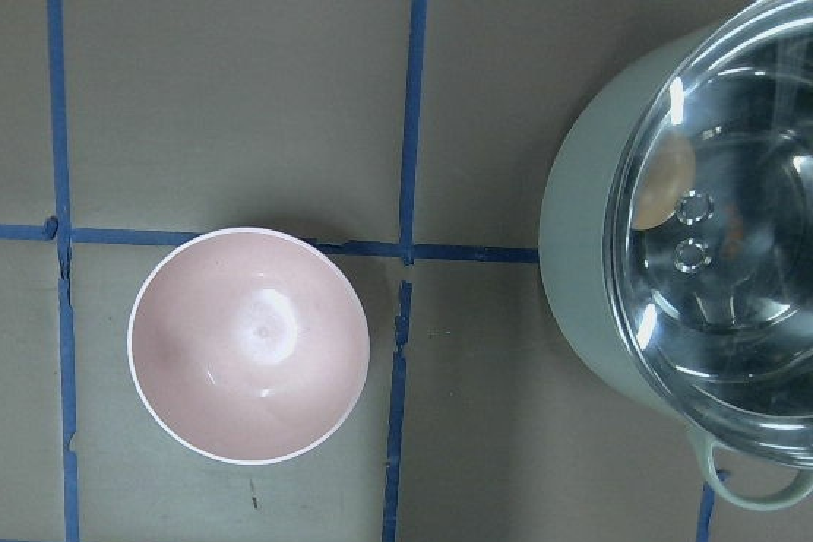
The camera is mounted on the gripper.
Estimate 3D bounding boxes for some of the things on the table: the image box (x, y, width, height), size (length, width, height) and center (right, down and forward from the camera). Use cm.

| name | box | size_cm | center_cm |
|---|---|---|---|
| pink bowl | [127, 228, 243, 237] | [14.5, 14.4, 6.5] | [-10.0, 4.7, 44.2] |

